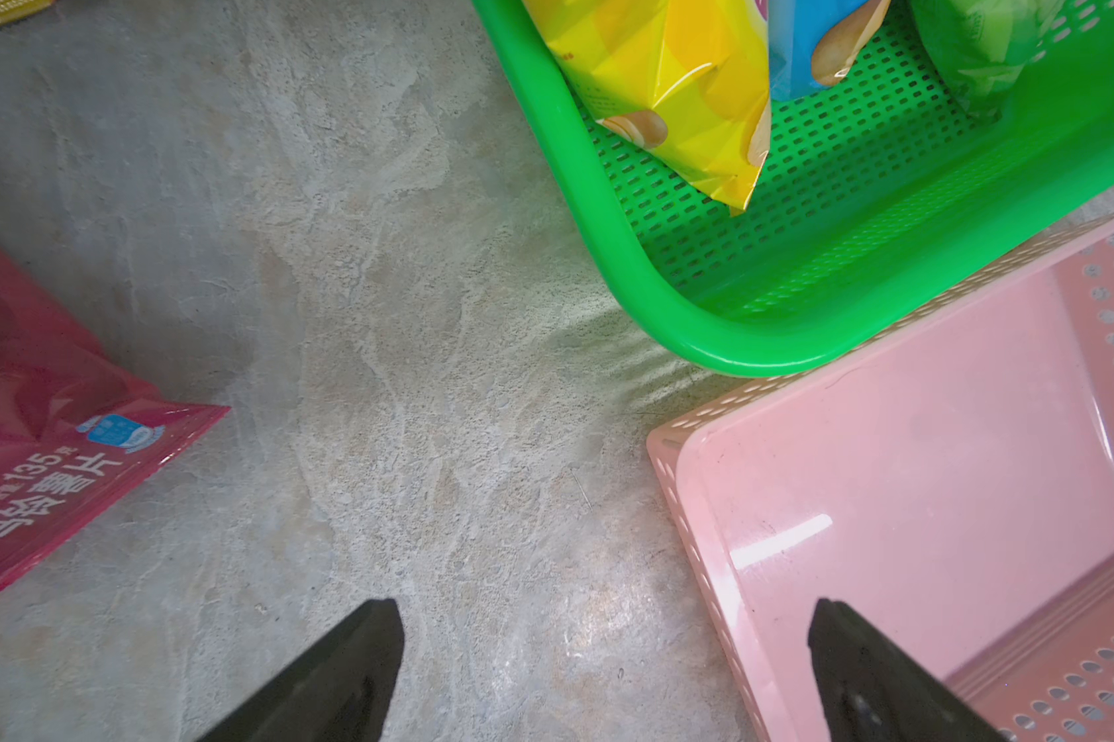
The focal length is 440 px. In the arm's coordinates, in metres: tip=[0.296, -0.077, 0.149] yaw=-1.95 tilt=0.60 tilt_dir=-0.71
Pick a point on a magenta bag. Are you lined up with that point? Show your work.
Magenta bag: at (83, 425)
Where the gripper would land, going straight down: (552, 490)
Error right in the picture ≈ -0.155 m
Error up in the picture ≈ 0.035 m
Picture right, in the arm's axes = (cos(yaw), sin(yaw)) = (cos(-1.95), sin(-1.95)) = (-0.370, -0.929)
Picture up, in the arm's axes = (-sin(yaw), cos(yaw)) = (0.929, -0.370)
Move = error right × picture right + error up × picture up = -0.155 × (-0.370, -0.929) + 0.035 × (0.929, -0.370) = (0.090, 0.131) m
New position = tip + move = (0.296, -0.077) + (0.090, 0.131) = (0.386, 0.054) m
Length of the move = √(0.090² + 0.131²) = 0.159 m
Lined up (within 0.02 m)? 0.159 ≥ 0.02, so no
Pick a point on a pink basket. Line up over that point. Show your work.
Pink basket: at (989, 481)
Where the gripper would land, going straight down: (552, 490)
Error right in the picture ≈ 0.277 m
Error up in the picture ≈ -0.005 m (measured in the arm's xy plane; from this camera angle, the point appears above the landing spot)
Picture right, in the arm's axes = (cos(yaw), sin(yaw)) = (cos(-1.95), sin(-1.95)) = (-0.370, -0.929)
Picture up, in the arm's axes = (-sin(yaw), cos(yaw)) = (0.929, -0.370)
Move = error right × picture right + error up × picture up = 0.277 × (-0.370, -0.929) + (-0.005) × (0.929, -0.370) = (-0.107, -0.255) m
New position = tip + move = (0.296, -0.077) + (-0.107, -0.255) = (0.189, -0.332) m
Length of the move = √((-0.107)² + (-0.255)²) = 0.277 m
Lined up before the move (within 0.02 m)? 0.277 ≥ 0.02, so no
